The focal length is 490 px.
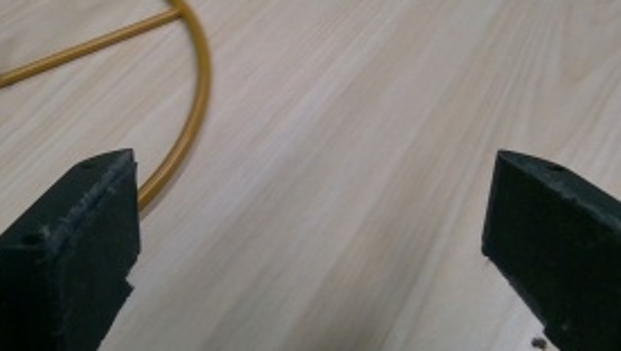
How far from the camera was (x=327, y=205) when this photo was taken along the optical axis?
0.519 ft

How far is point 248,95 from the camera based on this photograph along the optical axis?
17.8 centimetres

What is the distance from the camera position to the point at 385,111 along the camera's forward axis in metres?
0.180

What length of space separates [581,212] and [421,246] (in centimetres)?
8.0

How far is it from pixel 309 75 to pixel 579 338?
13.1cm

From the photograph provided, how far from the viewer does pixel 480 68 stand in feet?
0.639

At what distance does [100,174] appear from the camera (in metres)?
0.081

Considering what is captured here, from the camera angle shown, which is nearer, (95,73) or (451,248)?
(451,248)

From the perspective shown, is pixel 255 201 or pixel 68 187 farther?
pixel 255 201

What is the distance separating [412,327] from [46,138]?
13.3 cm

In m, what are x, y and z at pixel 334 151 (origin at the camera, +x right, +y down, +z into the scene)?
(0.008, -0.008, 0.169)

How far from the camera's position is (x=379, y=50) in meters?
0.195

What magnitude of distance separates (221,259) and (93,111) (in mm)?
74

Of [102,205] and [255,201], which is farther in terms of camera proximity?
[255,201]

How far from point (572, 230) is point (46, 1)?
0.682 feet

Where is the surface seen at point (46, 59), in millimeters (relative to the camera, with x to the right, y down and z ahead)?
(-101, -44, 176)

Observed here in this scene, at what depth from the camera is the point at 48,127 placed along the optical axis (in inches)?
6.43

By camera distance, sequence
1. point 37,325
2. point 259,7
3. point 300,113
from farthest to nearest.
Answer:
point 259,7 > point 300,113 > point 37,325

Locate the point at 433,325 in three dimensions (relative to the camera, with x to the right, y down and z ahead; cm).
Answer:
(3.4, 4.2, 14.2)

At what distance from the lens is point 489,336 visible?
0.468 feet

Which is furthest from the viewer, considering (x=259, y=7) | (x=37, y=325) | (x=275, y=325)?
(x=259, y=7)

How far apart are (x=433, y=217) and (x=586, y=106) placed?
3.15 inches

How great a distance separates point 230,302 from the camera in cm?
14.0
